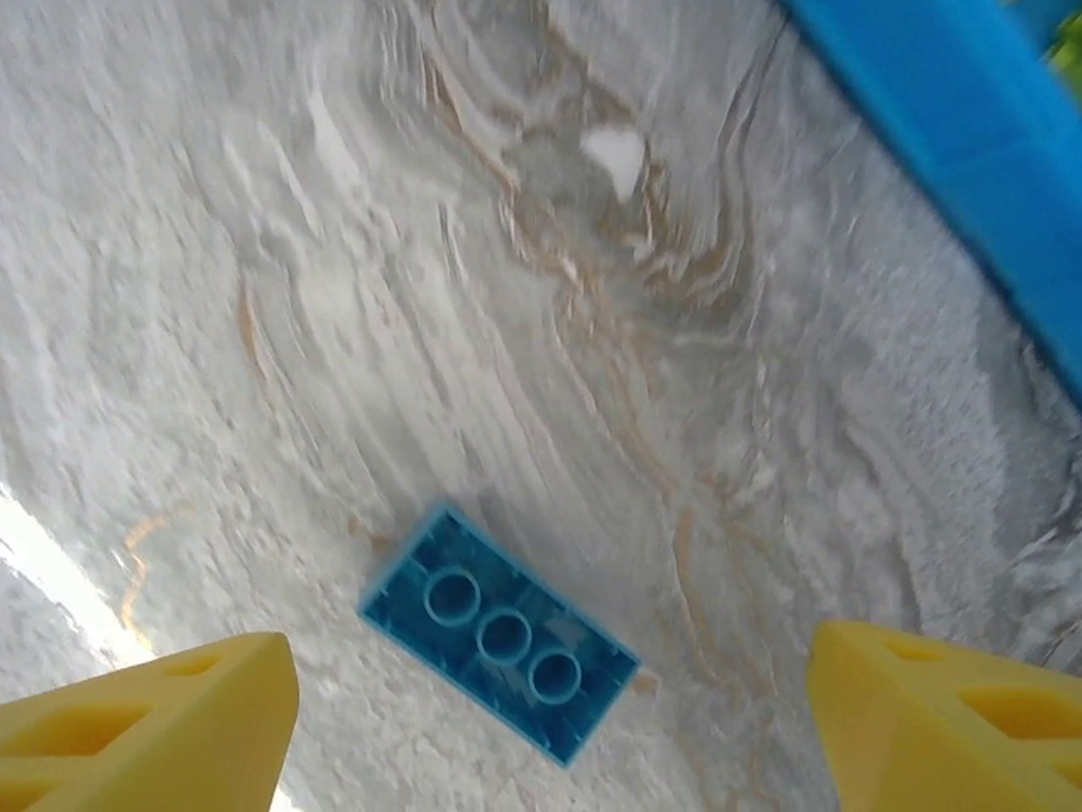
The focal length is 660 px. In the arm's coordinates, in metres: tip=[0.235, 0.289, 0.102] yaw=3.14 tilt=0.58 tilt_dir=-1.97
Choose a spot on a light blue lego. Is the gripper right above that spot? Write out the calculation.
Light blue lego: at (499, 635)
Going straight down, the gripper lands at: (481, 581)
Gap right in the picture ≈ 0.004 m
Gap up in the picture ≈ -0.013 m
Picture right, in the arm's axes = (cos(yaw), sin(yaw)) = (cos(3.14), sin(3.14)) = (-1.000, 0.002)
Picture up, in the arm's axes = (-sin(yaw), cos(yaw)) = (-0.002, -1.000)
Move = gap right × picture right + gap up × picture up = 0.004 × (-1.000, 0.002) + (-0.013) × (-0.002, -1.000) = (-0.004, 0.013) m
New position = tip + move = (0.235, 0.289) + (-0.004, 0.013) = (0.231, 0.302) m
Distance to move = √((-0.004)² + 0.013²) = 0.014 m
Lined up (within 0.02 m)? 0.014 < 0.02, so yes
